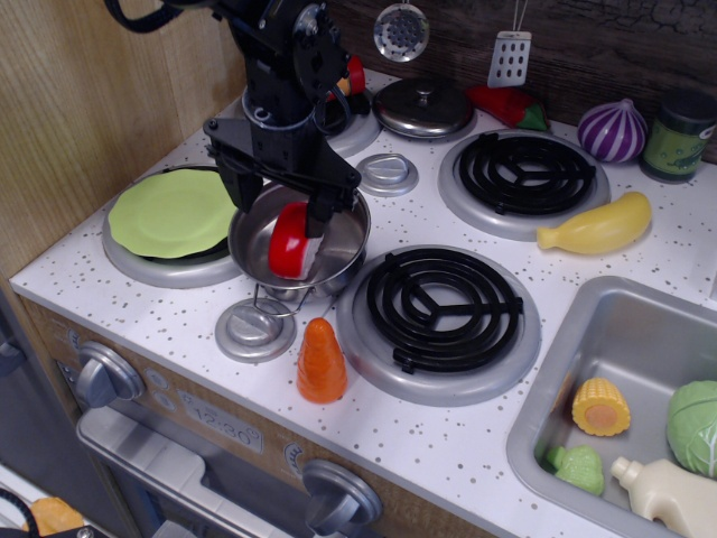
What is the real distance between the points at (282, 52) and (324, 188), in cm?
11.7
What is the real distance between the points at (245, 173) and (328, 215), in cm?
6.4
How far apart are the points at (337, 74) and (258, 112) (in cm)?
4.7
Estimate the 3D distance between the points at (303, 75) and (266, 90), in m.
0.03
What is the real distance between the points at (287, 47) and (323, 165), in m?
0.10
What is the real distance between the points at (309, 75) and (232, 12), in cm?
6.8
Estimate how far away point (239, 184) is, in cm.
43.6
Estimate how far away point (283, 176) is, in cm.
42.4
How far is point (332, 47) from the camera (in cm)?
33.7
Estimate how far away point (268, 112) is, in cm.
36.6
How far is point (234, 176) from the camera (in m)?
0.43
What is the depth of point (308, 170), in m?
0.41
